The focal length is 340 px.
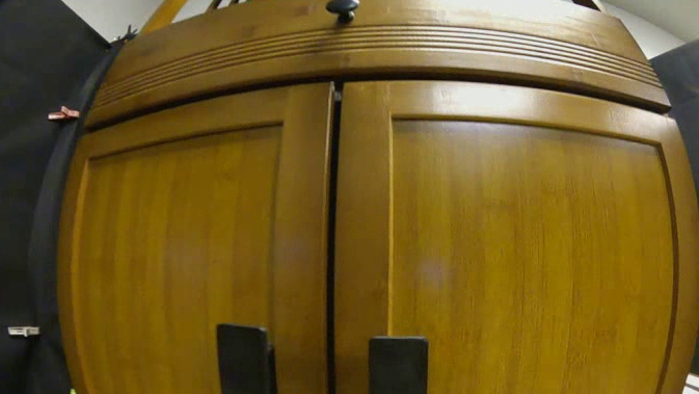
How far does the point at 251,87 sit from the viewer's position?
0.236 metres

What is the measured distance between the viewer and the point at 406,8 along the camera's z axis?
0.797ft

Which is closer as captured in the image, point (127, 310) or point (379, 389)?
point (379, 389)

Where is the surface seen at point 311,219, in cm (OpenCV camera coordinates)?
(-2.3, 1.5, 19.9)

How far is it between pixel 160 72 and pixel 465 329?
34.6cm

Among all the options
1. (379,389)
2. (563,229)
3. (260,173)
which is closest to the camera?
(379,389)

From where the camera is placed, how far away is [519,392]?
14.6 centimetres

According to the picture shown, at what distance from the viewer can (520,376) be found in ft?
0.489

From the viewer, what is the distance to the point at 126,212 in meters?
0.222

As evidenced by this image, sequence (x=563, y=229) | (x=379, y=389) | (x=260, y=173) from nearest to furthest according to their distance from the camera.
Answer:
(x=379, y=389) < (x=563, y=229) < (x=260, y=173)

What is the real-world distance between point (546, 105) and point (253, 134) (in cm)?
20.0

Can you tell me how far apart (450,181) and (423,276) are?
0.211 feet

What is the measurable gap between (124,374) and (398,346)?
228mm

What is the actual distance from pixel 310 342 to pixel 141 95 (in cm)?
28.1

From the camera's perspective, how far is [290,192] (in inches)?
8.08

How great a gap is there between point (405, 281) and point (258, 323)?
0.096m

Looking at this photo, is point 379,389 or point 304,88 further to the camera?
point 304,88

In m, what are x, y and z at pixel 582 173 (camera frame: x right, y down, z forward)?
(0.148, -0.025, 0.177)

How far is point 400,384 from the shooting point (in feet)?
0.443

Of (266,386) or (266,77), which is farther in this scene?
(266,77)

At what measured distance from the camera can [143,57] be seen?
0.278 metres

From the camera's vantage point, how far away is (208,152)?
8.81 inches

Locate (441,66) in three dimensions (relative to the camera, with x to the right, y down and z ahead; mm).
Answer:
(62, -108, 214)
